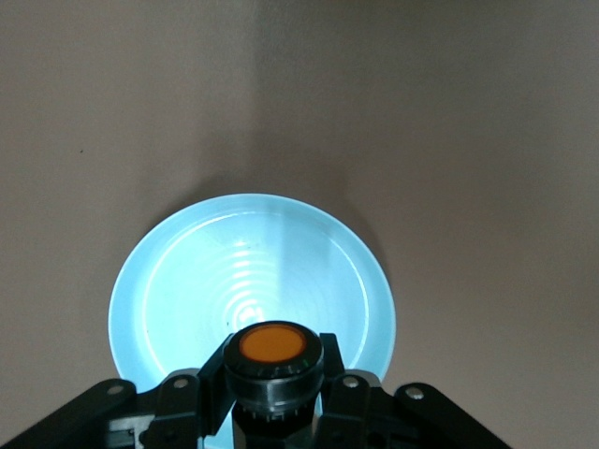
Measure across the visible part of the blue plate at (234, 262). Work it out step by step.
Actual size: about 17.9 cm
Edge pixels: (111, 297), (387, 282)
Apparent size = sqrt((387 - 111)^2 + (297 - 282)^2) = 276 px
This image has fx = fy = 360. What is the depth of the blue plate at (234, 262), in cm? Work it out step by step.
Distance from the camera = focal length * actual size / apparent size = 360 * 17.9 / 276 = 23.3 cm
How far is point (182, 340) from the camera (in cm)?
25.0
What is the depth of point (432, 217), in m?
0.248
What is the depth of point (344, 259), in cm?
24.3
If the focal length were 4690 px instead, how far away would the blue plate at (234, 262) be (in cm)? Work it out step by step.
Distance from the camera = focal length * actual size / apparent size = 4690 * 17.9 / 276 = 304.2 cm
